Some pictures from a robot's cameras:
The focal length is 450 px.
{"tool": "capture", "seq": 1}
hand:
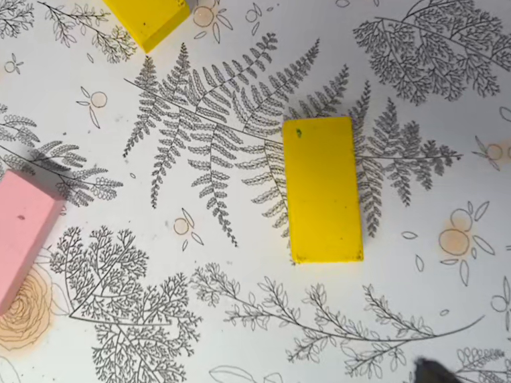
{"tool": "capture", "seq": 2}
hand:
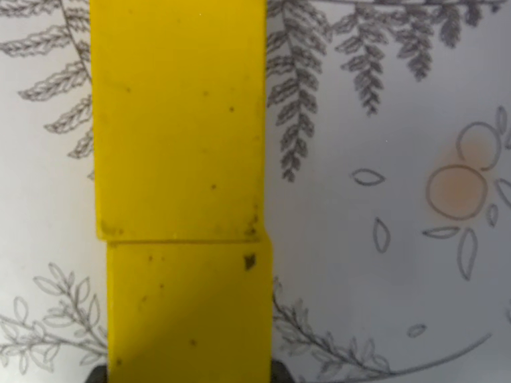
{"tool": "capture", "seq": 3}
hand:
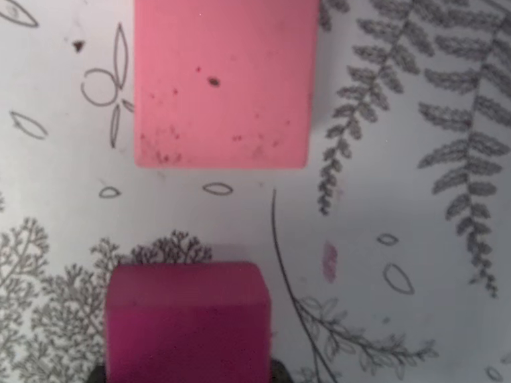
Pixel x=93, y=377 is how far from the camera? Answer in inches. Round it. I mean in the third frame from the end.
approximately 9 in

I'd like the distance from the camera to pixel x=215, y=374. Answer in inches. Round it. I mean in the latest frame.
approximately 3 in

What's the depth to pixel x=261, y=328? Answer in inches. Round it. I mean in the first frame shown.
approximately 9 in

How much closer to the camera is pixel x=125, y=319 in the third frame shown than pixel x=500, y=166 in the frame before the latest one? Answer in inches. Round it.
1 in

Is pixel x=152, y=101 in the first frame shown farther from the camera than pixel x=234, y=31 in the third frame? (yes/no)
yes

